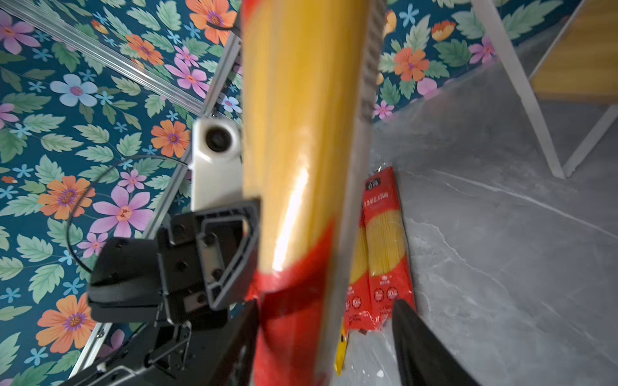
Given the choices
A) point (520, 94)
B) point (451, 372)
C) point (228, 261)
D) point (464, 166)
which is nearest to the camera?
point (451, 372)

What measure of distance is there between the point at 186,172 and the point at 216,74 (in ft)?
1.016

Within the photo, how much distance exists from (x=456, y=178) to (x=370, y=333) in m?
0.305

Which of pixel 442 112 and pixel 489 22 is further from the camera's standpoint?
pixel 442 112

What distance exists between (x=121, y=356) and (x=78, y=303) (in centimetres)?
50.4

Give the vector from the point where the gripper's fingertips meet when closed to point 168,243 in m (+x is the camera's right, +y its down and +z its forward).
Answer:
(-0.110, -0.012, 0.059)

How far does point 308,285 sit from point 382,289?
1.151 feet

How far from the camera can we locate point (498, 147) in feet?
1.130

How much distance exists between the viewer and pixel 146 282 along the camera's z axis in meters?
0.192

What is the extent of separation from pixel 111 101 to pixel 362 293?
33.58 inches

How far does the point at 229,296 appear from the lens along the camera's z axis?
0.461 feet

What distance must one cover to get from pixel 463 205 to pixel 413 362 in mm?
352

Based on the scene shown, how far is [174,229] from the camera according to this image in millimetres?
154

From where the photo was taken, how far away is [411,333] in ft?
0.233

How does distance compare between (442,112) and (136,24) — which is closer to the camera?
(442,112)

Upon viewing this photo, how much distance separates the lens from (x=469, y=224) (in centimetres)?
33.6

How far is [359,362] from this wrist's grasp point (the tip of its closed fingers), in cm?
39.7

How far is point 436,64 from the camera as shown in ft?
1.533

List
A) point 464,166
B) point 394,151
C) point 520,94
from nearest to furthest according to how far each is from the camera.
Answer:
point 520,94
point 464,166
point 394,151

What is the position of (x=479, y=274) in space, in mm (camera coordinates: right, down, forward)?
(217, 116, 302)

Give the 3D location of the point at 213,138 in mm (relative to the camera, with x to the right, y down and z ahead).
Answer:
(-96, -39, 187)

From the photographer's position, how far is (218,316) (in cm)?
19.5

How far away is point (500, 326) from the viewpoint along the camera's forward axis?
0.265 meters

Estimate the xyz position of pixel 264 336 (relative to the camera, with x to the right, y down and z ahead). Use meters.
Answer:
(-0.022, 0.053, 0.081)

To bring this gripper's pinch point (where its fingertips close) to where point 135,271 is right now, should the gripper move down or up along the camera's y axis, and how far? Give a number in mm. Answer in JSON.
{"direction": "down", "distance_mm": 20}

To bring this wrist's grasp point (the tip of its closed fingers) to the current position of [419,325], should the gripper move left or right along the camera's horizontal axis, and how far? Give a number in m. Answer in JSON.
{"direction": "right", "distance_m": 0.033}

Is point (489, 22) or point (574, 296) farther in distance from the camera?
point (574, 296)
